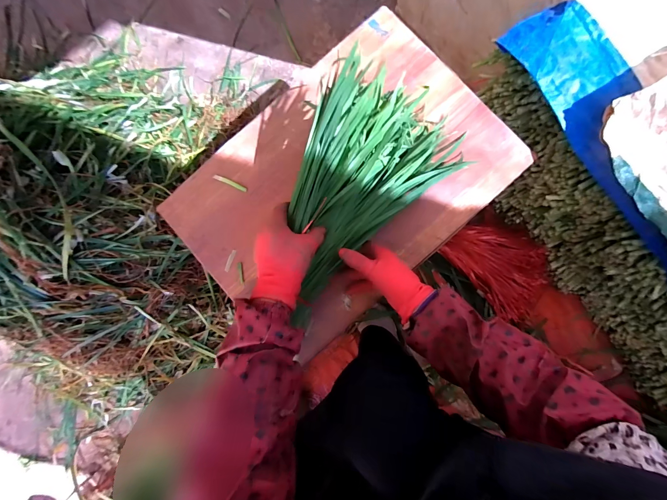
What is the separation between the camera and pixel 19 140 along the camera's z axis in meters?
0.572

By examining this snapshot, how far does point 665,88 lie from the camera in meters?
0.384

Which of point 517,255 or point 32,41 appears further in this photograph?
point 32,41

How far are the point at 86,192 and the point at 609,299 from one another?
1115 millimetres

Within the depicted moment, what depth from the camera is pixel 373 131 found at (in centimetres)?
41.8

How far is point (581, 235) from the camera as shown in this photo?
1.889ft

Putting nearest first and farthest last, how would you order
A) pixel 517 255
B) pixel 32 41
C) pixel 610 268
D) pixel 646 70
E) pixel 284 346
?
1. pixel 284 346
2. pixel 646 70
3. pixel 610 268
4. pixel 517 255
5. pixel 32 41

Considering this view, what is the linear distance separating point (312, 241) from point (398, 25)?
0.426m

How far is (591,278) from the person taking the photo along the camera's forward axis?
639mm

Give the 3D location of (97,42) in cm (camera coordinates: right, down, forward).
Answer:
(-68.9, -60.6, 86.9)

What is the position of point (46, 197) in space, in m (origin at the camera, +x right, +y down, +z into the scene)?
(-0.562, -0.102, 0.581)

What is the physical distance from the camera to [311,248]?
380mm

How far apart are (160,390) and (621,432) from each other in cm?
90.1

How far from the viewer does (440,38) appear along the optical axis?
737 millimetres

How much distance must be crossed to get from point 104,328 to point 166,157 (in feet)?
1.398

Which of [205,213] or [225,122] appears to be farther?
[225,122]

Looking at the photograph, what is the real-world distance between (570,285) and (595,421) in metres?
0.519

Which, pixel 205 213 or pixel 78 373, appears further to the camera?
pixel 78 373

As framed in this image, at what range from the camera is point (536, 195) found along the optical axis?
0.607 m

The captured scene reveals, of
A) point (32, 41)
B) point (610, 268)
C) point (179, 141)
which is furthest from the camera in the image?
point (32, 41)

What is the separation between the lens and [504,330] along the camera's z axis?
1.215ft

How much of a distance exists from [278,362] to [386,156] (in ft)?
1.062

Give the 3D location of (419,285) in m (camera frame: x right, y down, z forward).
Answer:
(0.113, 0.047, 0.389)
